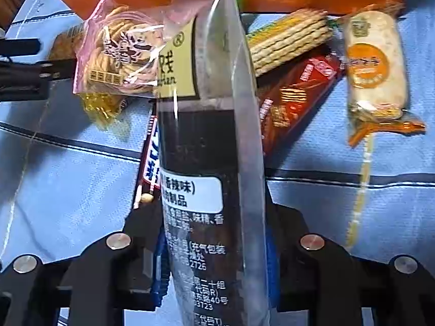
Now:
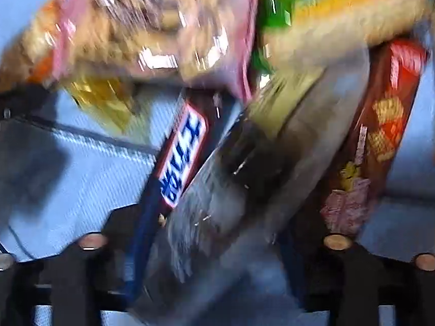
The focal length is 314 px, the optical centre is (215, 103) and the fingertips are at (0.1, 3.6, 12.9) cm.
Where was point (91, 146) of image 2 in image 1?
[96, 154]
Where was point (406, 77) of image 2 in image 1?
[317, 82]
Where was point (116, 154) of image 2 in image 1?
[115, 158]
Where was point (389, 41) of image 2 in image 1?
[302, 56]
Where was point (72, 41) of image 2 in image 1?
[85, 68]
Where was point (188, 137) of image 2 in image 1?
[158, 137]
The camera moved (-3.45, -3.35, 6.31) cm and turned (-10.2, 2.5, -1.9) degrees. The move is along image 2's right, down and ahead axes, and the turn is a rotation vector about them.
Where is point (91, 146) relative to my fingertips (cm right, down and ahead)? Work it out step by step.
Match in image 1: (96, 154)
Lens distortion: small
Corrected for the turn = (96, 154) rotated by (10.2, -2.5, 1.9) degrees = (81, 94)
Parallax in y = 94 - 146 = -52 px
Pixels from centre = 94 - 103 = -9 px
Depth = (focal length × move down - pixels from centre × move ahead) / parallax = (314 × (-3.35) - (-9) × 6.31) / (-52) = (-1051.9 - (-56.79)) / (-52) = -995.11 / (-52) = 19.1 cm
Right of the camera ≈ -8.1 cm
Down from the camera ≈ 2.8 cm
Offset = (right, down, depth) - fingertips = (-8.1, 2.8, 19.1) - (0.1, 3.6, 12.9) = (-8.2, -0.8, 6.2) cm
Between the fingers? no
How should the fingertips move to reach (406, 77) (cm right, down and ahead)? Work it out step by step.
Match in image 1: (317, 82)
Lens distortion: too large to triangulate
Depth by eye ≈ 13.5 cm
Right of the camera ≈ 9.5 cm
Down from the camera ≈ -1.3 cm
Offset = (right, down, depth) - fingertips = (9.5, -1.3, 13.5) - (0.1, 3.6, 12.9) = (9.4, -4.9, 0.6) cm
Between the fingers? no
